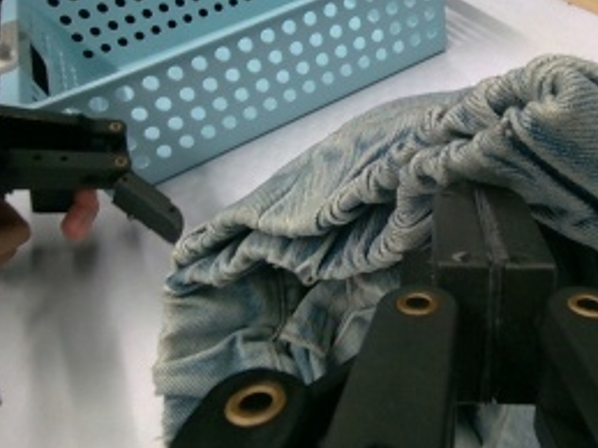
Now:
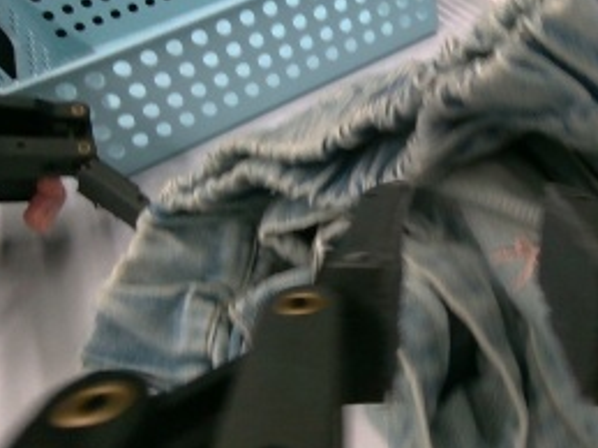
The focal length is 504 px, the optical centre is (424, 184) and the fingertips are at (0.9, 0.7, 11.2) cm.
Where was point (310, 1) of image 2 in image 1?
[326, 20]
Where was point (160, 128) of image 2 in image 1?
[183, 140]
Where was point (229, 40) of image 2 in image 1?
[250, 57]
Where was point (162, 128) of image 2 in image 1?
[185, 140]
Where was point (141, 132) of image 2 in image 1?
[165, 144]
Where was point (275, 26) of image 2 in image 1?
[293, 44]
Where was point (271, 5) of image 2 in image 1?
[289, 24]
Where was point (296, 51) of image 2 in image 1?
[312, 68]
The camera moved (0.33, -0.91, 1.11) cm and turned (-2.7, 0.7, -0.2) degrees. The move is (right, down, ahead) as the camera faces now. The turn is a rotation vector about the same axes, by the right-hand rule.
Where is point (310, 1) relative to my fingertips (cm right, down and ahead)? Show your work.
In image 1: (326, 20)
Lens distortion: small
Corrected for the turn = (326, 20) rotated by (2.7, -0.7, 0.2) degrees = (319, -8)
Disparity in x = 319 - 310 = 9 px, too small to triangulate
Depth by eye ≈ 31.4 cm
Right of the camera = (x - centre x) × depth / focal length = (310 - 424) × 31.4 / 504 = -7.1 cm
Down from the camera = (y - centre y) × depth / focal length = (1 - 184) × 31.4 / 504 = -11.4 cm
Offset = (right, down, depth) - fingertips = (-7.1, -11.4, 31.4) - (0.9, 0.7, 11.2) = (-8.0, -12.1, 20.2) cm
If I closed now, would that point be between the fingertips? no
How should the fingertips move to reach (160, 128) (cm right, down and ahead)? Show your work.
In image 1: (183, 140)
Lens distortion: small
Corrected for the turn = (183, 140) rotated by (2.7, -0.7, 0.2) degrees = (174, 115)
Disparity in x = 174 - 160 = 14 px
Pixels from centre = 174 - 424 = -250 px
Depth = (focal length × move right - pixels from centre × move ahead) / disparity = (504 × 0.33 - (-250) × 1.11) / 14 = (166.32 - (-277.5)) / 14 = 443.82 / 14 = 31.7 cm
Right of the camera = (x - centre x) × depth / focal length = (160 - 424) × 31.7 / 504 = -16.6 cm
Down from the camera = (y - centre y) × depth / focal length = (128 - 184) × 31.7 / 504 = -3.5 cm
Offset = (right, down, depth) - fingertips = (-16.6, -3.5, 31.7) - (0.9, 0.7, 11.2) = (-17.5, -4.2, 20.5) cm
If I closed now, would that point be between the fingertips? no
